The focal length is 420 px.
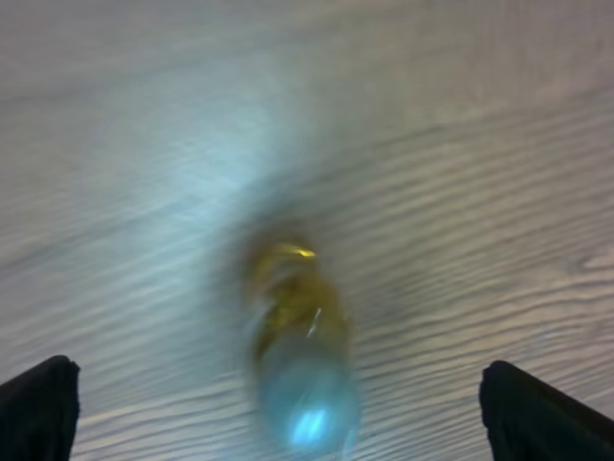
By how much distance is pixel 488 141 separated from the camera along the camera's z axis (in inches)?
11.16

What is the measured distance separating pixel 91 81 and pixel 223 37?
8.7cm

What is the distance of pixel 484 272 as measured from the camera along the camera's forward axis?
290 millimetres

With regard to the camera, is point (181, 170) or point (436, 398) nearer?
point (181, 170)

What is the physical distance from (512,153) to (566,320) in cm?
12.5

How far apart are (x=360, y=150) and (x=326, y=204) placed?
1.64 inches

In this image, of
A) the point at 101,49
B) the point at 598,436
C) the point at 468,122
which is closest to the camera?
the point at 598,436

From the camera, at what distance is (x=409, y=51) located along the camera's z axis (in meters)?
0.273

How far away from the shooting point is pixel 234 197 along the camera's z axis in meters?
0.269

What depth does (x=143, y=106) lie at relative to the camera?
10.17 inches

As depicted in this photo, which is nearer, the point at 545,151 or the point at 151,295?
the point at 151,295

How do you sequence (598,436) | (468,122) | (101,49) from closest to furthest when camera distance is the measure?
(598,436)
(101,49)
(468,122)

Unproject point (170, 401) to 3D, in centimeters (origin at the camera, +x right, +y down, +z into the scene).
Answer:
(-9.2, 11.5, 27.4)

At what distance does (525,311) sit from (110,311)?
0.283m

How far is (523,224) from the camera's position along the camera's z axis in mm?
290

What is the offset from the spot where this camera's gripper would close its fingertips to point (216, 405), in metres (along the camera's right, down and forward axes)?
(-0.057, 0.084, 0.183)

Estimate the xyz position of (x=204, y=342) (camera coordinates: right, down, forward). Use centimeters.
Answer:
(-6.9, 7.4, 27.4)

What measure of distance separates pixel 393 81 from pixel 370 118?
0.029m

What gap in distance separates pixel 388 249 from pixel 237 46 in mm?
164

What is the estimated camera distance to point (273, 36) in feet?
0.865

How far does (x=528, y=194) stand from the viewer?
28.9 centimetres

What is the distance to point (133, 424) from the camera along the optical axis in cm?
27.3

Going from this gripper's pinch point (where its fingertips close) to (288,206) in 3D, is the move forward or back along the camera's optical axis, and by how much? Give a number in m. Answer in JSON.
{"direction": "forward", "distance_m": 0.178}

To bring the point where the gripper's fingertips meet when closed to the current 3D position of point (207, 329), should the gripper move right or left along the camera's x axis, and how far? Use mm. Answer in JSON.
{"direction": "left", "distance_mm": 62}

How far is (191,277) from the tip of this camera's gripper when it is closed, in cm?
18.9

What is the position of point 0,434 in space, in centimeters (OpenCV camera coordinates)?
(-5.2, 3.5, 6.8)
